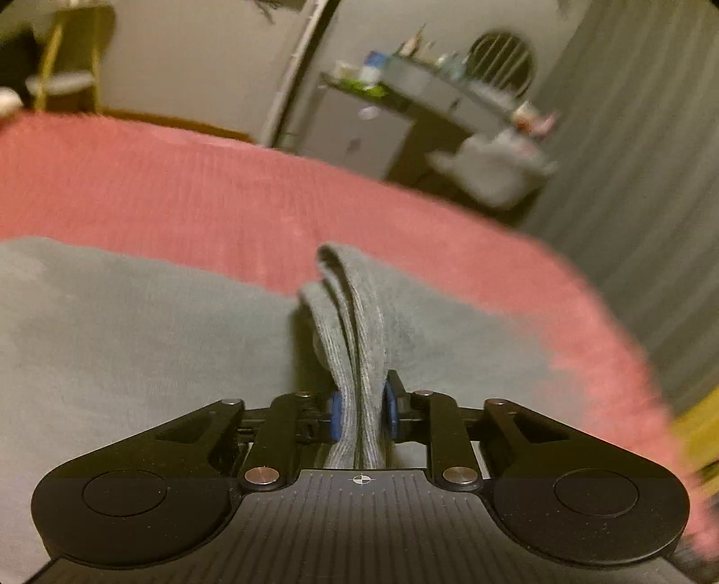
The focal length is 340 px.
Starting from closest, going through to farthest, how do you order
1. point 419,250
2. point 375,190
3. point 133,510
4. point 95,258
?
point 133,510 < point 95,258 < point 419,250 < point 375,190

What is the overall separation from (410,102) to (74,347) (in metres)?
1.58

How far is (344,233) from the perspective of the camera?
1.185ft

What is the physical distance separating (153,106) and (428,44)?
1565 mm

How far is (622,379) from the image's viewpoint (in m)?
0.45

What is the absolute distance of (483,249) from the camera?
51.8 cm

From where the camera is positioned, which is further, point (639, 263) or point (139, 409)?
point (639, 263)

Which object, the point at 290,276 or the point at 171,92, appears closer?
the point at 290,276

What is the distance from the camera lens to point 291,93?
133.0cm

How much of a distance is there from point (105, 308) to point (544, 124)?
223.6 centimetres

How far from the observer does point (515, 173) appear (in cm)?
134.0

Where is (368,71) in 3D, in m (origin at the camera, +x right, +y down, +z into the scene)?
(0.040, -1.161, 1.445)

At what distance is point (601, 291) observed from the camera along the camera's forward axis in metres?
1.27

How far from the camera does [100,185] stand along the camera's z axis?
9.98 inches

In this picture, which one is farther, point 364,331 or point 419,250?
point 419,250

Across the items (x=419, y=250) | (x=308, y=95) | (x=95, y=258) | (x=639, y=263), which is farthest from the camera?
(x=308, y=95)

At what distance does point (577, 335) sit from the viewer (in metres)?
0.47

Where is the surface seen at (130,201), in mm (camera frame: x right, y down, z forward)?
(-219, -92, 258)

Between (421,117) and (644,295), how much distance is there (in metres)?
1.29

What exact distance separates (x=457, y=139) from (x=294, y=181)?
1.39 m

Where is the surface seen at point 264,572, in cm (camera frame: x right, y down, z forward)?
(-1.5, 4.4, 3.9)

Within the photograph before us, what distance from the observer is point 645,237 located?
1075 mm

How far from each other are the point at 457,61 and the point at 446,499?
199.1 centimetres
